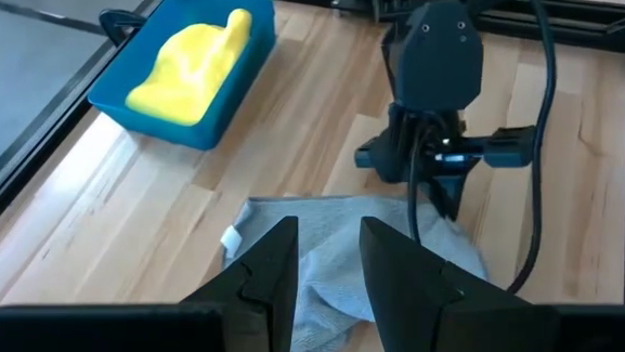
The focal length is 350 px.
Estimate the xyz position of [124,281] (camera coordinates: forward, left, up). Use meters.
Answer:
(0.402, 0.221, -0.123)

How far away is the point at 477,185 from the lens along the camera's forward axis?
41.0 cm

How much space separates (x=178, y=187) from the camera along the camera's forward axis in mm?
456

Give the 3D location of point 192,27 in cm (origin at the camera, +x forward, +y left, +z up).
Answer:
(49.6, 17.3, 21.4)

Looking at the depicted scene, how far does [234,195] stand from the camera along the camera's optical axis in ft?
1.448

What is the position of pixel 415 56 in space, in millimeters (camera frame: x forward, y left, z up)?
(243, -71, 82)

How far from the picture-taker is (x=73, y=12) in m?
2.135

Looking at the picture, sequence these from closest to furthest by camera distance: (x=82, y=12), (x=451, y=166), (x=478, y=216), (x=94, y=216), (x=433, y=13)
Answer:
(x=433, y=13) < (x=451, y=166) < (x=478, y=216) < (x=94, y=216) < (x=82, y=12)

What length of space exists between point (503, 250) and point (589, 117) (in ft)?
0.709

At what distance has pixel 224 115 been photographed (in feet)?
1.562

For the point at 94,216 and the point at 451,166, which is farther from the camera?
the point at 94,216

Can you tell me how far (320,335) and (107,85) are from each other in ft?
1.418

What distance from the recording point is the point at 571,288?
348mm

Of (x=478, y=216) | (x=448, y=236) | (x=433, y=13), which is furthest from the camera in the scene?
(x=478, y=216)

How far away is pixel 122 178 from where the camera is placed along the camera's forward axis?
473mm

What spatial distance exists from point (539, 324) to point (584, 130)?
49.9 centimetres

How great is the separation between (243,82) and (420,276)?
0.469 metres

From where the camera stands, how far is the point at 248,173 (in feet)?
1.491

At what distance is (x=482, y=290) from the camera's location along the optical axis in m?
0.063

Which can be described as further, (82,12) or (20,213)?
(82,12)

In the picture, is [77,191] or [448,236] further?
[77,191]

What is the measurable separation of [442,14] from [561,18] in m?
0.402

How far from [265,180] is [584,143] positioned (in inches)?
15.16
